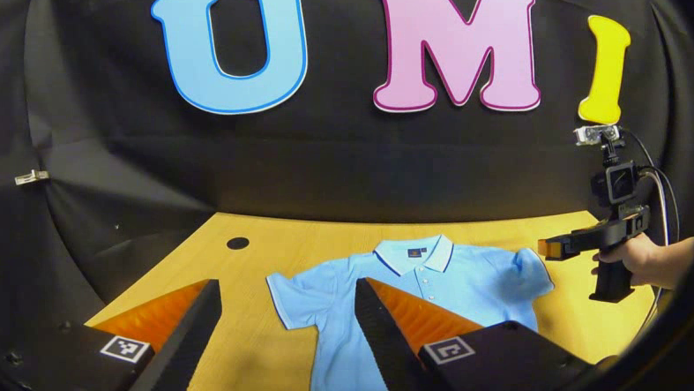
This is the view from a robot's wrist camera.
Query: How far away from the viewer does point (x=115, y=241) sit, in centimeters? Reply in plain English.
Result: The z-distance from the camera to point (x=115, y=241) is 59.2 cm.
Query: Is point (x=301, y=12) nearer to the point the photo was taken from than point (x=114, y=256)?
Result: yes
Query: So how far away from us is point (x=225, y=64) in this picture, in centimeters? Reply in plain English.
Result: Point (x=225, y=64) is at a depth of 43.3 cm.
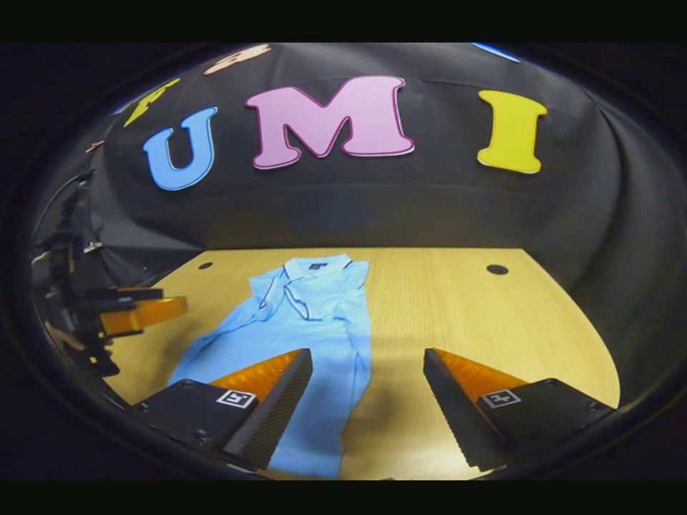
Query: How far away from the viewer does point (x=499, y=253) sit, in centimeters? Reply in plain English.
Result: The z-distance from the camera to point (x=499, y=253) is 52.3 cm.
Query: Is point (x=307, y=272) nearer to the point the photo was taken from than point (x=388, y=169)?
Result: no
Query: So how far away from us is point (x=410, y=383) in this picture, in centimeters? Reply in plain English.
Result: Point (x=410, y=383) is at a depth of 22.3 cm.
